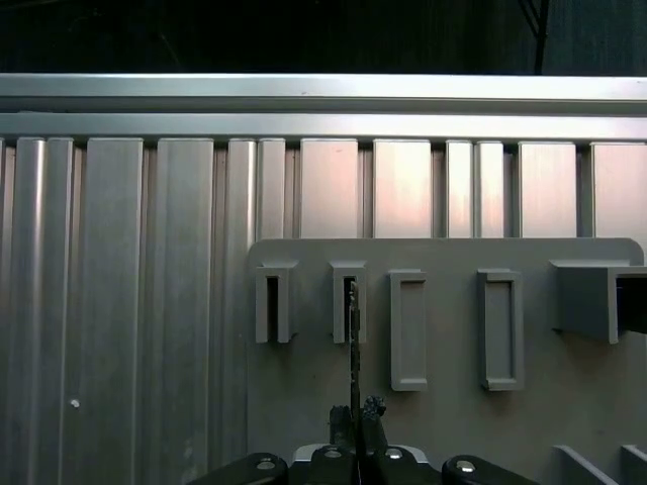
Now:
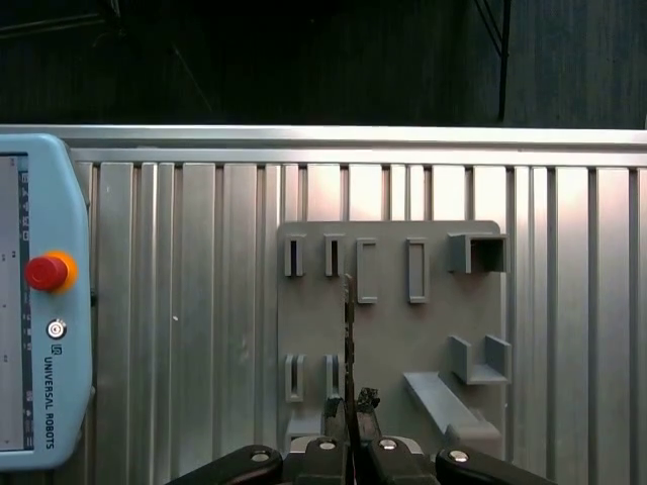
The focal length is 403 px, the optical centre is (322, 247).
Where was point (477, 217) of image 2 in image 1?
[599, 233]
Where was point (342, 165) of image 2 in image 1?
[361, 141]
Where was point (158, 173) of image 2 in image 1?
[45, 155]
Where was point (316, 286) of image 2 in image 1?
[316, 355]
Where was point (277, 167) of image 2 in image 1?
[249, 144]
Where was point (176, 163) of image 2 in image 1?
[76, 138]
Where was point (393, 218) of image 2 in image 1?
[451, 234]
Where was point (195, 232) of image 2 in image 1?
[107, 257]
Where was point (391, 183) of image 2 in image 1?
[447, 172]
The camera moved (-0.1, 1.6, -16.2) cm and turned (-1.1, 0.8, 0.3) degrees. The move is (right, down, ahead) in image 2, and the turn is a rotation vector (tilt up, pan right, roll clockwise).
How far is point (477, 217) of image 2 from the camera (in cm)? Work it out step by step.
Same point in image 1: (599, 233)
Lens distortion: small
Corrected for the turn = (599, 233) rotated by (1.1, -0.8, -0.3) degrees = (591, 224)
Disparity in x = 591 - 477 = 114 px
Pixels from centre = 591 - 322 = 269 px
Depth = (focal length · move right - pixels from centre · move ahead) / disparity = (403 · (-0.1) - 269 · (-16.2)) / 114 = (-40.3 - (-4357.8)) / 114 = 4317.5 / 114 = 37.9 cm
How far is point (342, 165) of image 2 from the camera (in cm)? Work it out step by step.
Same point in image 1: (361, 141)
Lens distortion: small
Corrected for the turn = (361, 141) rotated by (1.1, -0.8, -0.3) degrees = (355, 133)
Disparity in y = 133 - 165 = -32 px
Pixels from centre = 133 - 247 = -114 px
Depth = (focal length · move down - pixels from centre · move ahead) / disparity = (403 · 1.6 - (-114) · (-16.2)) / (-32) = (644.8 - 1846.8) / (-32) = -1202 / (-32) = 37.6 cm
